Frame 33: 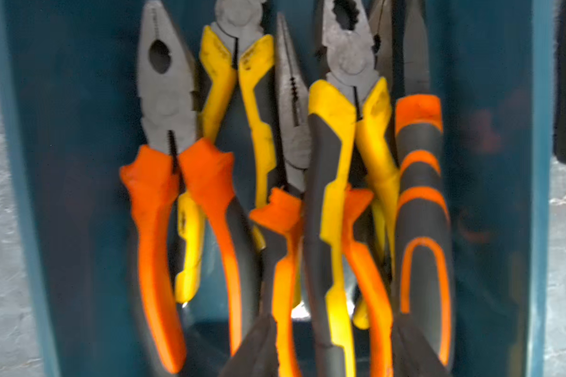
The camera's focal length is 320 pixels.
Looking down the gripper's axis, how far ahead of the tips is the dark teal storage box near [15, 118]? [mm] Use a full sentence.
For the fingertips to be even with the dark teal storage box near [15, 118], the arm must advance 32 mm.
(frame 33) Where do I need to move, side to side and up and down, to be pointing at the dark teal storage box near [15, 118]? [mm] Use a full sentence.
The alignment correction needed for the dark teal storage box near [15, 118] in the gripper's own frame is 98 mm left and 52 mm up.
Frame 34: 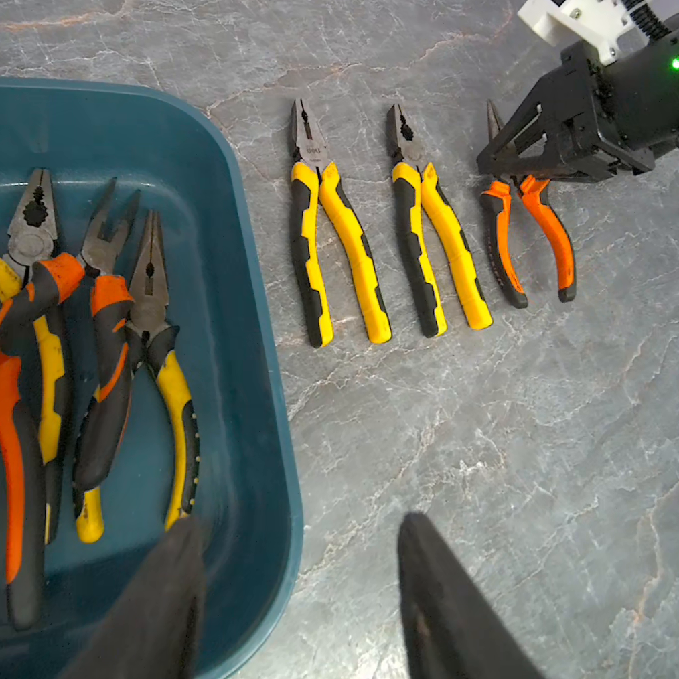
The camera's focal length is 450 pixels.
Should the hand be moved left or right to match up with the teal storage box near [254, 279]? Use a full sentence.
With respect to the fingers, the teal storage box near [254, 279] is located on the left.
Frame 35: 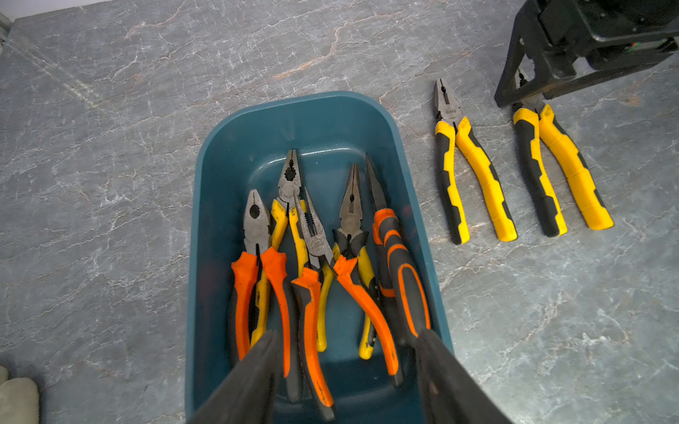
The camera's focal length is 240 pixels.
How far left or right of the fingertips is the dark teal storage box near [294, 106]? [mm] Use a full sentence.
The lateral move that lines the hand up with the dark teal storage box near [294, 106] is 42 mm left.
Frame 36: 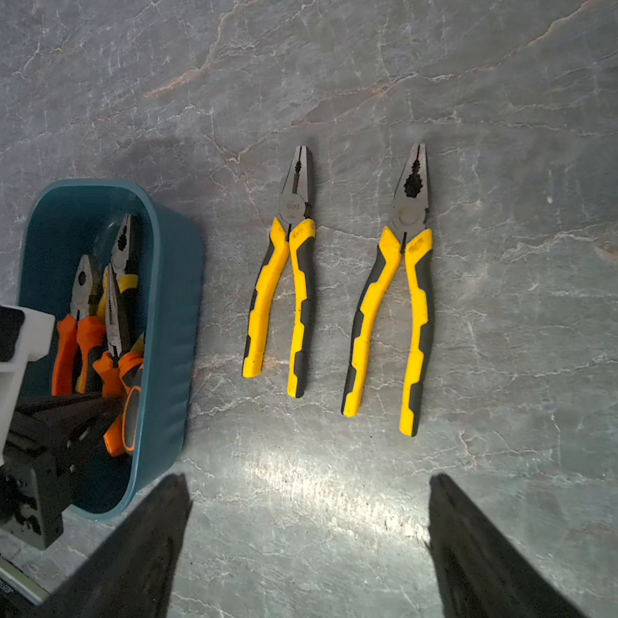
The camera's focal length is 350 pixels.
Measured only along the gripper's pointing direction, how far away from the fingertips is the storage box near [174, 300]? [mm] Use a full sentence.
Moving straight along its axis, the tool tip reaches the level of the storage box near [174, 300] after 180 mm.
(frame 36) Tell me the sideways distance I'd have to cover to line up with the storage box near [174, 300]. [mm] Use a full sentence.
The horizontal offset in the image from the tool tip to the storage box near [174, 300] is 102 mm left.
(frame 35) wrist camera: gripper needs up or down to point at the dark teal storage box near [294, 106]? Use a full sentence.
In the wrist camera image, pointing straight at the dark teal storage box near [294, 106] requires the gripper to move up.
